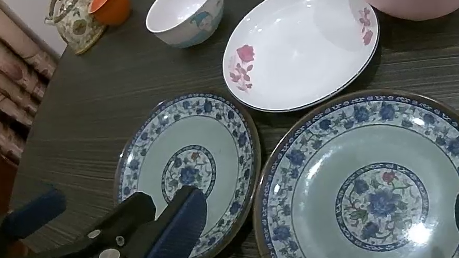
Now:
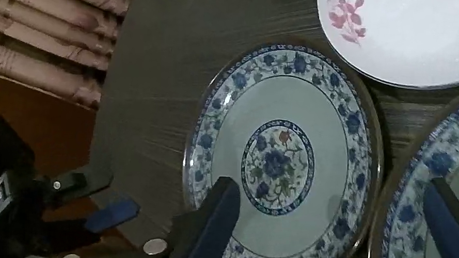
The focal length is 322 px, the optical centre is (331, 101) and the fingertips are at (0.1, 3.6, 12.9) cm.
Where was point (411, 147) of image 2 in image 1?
[277, 147]
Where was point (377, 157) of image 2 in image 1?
[257, 157]
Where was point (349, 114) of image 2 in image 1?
[239, 135]
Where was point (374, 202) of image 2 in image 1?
[255, 184]
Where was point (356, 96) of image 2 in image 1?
[244, 121]
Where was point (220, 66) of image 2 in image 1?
[148, 110]
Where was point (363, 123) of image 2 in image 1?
[248, 137]
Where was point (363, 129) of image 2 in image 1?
[248, 141]
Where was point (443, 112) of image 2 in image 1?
[296, 125]
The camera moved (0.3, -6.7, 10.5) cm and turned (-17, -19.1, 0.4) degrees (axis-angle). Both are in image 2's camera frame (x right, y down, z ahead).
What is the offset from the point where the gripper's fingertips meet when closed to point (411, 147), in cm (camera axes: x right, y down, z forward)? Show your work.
Same point in image 1: (277, 147)
Lens distortion: small
Corrected for the turn = (277, 147) rotated by (17, 19.1, -0.4) degrees = (386, 50)
Disparity in y = 50 - 147 = -97 px
Pixels from centre = 50 - 101 = -51 px
Depth = (focal length * move down - pixels from centre * move ahead) / disparity = (322 * (-6.7) - (-51) * 10.5) / (-97) = (-2157.4 - (-535.5)) / (-97) = -1621.9 / (-97) = 16.7 cm
Right of the camera = (x - centre x) * depth / focal length = (411 - 331) * 16.7 / 322 = 4.1 cm
Down from the camera = (y - centre y) * depth / focal length = (147 - 101) * 16.7 / 322 = 2.4 cm
From the fingertips = (right, down, depth) - fingertips = (4.1, 2.4, 16.7) - (0.1, 3.6, 12.9) = (4.0, -1.2, 3.8) cm
Between the fingers? no
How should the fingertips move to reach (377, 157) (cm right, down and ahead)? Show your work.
Same point in image 1: (257, 157)
Lens distortion: small
Corrected for the turn = (257, 157) rotated by (17, 19.1, -0.4) degrees = (367, 60)
Disparity in y = 60 - 157 = -97 px
Pixels from centre = 60 - 101 = -41 px
Depth = (focal length * move down - pixels from centre * move ahead) / disparity = (322 * (-6.7) - (-41) * 10.5) / (-97) = (-2157.4 - (-430.5)) / (-97) = -1726.9 / (-97) = 17.8 cm
Right of the camera = (x - centre x) * depth / focal length = (377 - 331) * 17.8 / 322 = 2.5 cm
Down from the camera = (y - centre y) * depth / focal length = (157 - 101) * 17.8 / 322 = 3.1 cm
From the fingertips = (right, down, depth) - fingertips = (2.5, 3.1, 17.8) - (0.1, 3.6, 12.9) = (2.4, -0.5, 4.9) cm
Between the fingers? no
